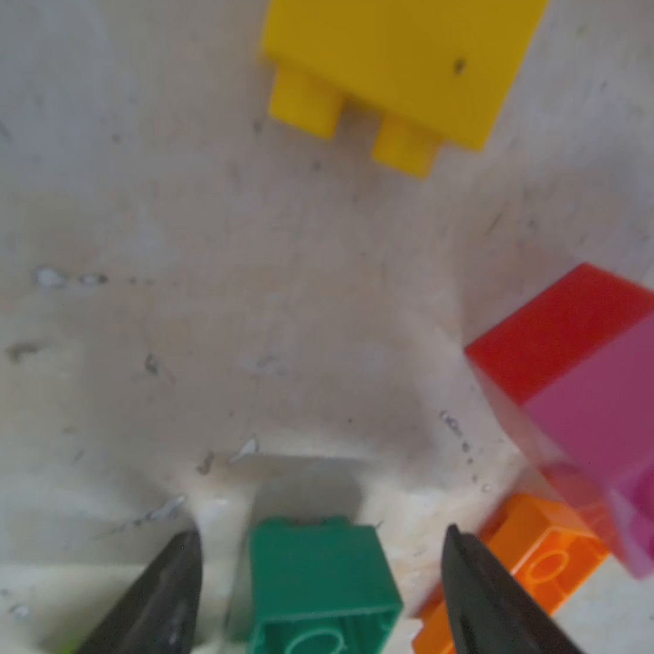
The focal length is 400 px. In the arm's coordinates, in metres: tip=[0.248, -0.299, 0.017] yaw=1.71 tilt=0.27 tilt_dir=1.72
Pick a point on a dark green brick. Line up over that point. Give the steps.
Dark green brick: pixel (321, 584)
Spot straight below the gripper: (314, 546)
Offset right in the image ≈ -0.001 m
Offset up in the image ≈ 0.005 m (measured in the arm's xy plane; from this camera angle, the point appears below the landing spot)
Image right, in the arm's axes = (cos(yaw), sin(yaw)) = (cos(1.71), sin(1.71)) = (-0.139, 0.990)
Image up, in the arm's axes = (-sin(yaw), cos(yaw)) = (-0.990, -0.139)
Move = offset right · image right + offset up · image up = -0.001 · (-0.139, 0.990) + 0.005 · (-0.990, -0.139) = (-0.005, -0.002) m
Goal = tip + move = (0.248, -0.299) + (-0.005, -0.002) = (0.243, -0.301) m
Length of the move = √((-0.005)² + (-0.002)²) = 0.005 m
Already lined up (within 0.02 m)? 0.005 < 0.02, so yes
